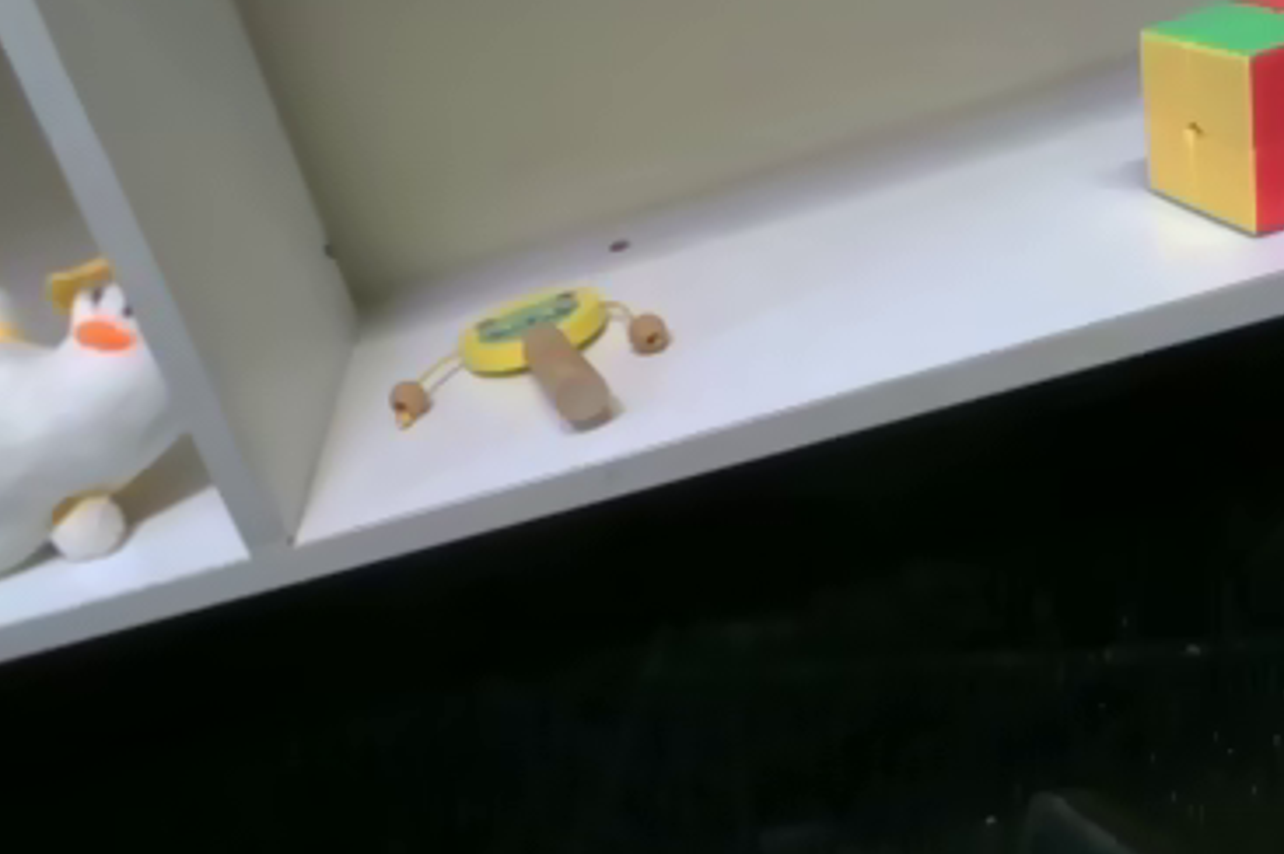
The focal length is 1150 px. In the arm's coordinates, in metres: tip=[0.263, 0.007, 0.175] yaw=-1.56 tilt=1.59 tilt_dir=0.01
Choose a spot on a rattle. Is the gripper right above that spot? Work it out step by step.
Rattle: at (537, 351)
Spot straight below the gripper: below the picture
Error right in the picture ≈ -0.016 m
Error up in the picture ≈ 0.261 m
Picture right, in the arm's axes = (cos(yaw), sin(yaw)) = (cos(-1.56), sin(-1.56)) = (0.011, -1.000)
Picture up, in the arm's axes = (-sin(yaw), cos(yaw)) = (1.000, 0.011)
Move = error right × picture right + error up × picture up = -0.016 × (0.011, -1.000) + 0.261 × (1.000, 0.011) = (0.261, 0.019) m
New position = tip + move = (0.263, 0.007) + (0.261, 0.019) = (0.524, 0.026) m
Length of the move = √(0.261² + 0.019²) = 0.262 m
Lined up (within 0.02 m)? 0.262 ≥ 0.02, so no
